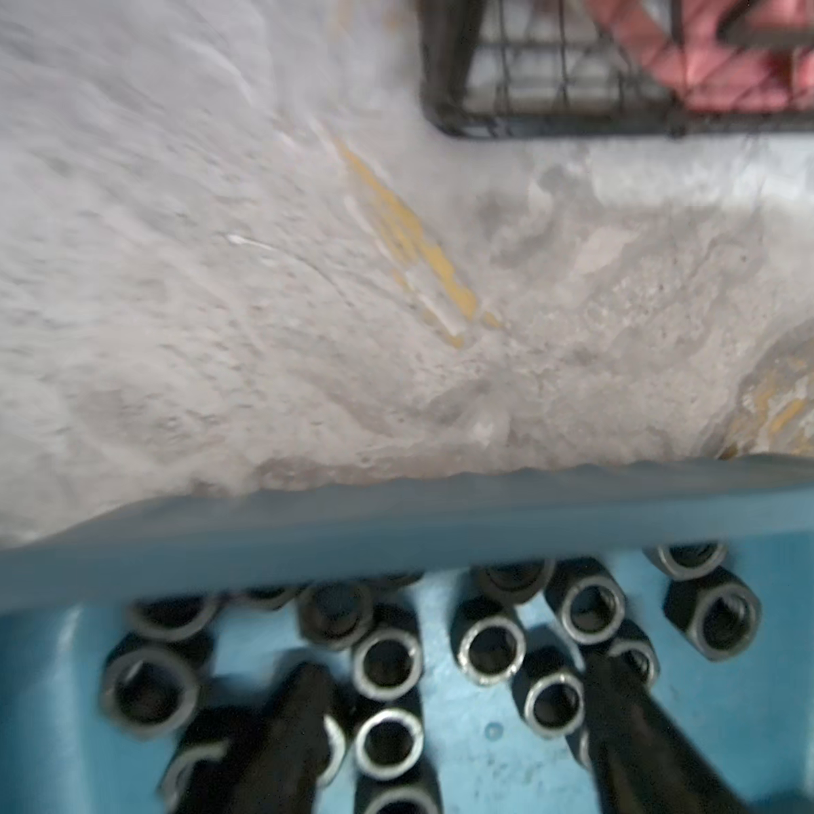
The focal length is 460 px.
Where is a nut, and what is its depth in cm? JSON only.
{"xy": [714, 608], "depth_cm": 12.7}
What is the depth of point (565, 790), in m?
0.132
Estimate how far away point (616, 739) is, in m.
0.067
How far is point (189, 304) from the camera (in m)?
0.104
